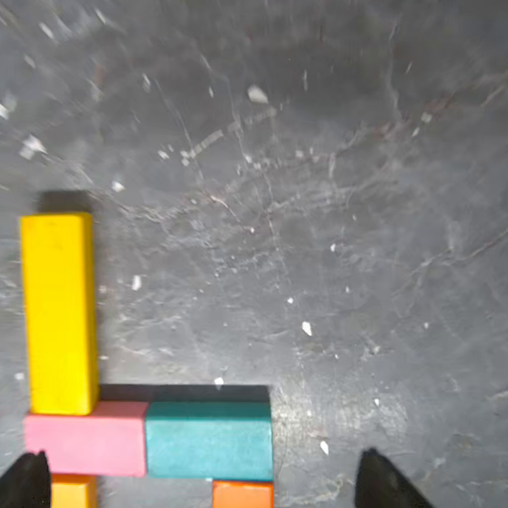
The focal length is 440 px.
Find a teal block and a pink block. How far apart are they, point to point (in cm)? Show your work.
Teal block: at (203, 438), depth ≈ 20.1 cm
Pink block: at (93, 443), depth ≈ 20.6 cm
Difference in the image plane ≈ 5.1 cm
Depth difference = 20.6 - 20.1 = 0.5 cm
Total distance = sqrt(difference in the image plane^2 + depth difference^2) = sqrt(5.1^2 + 0.5^2) = 5.1 cm
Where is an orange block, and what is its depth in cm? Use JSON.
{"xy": [242, 498], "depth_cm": 20.6}
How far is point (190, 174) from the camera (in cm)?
19.9
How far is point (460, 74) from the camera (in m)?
0.183
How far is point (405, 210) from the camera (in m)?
0.192
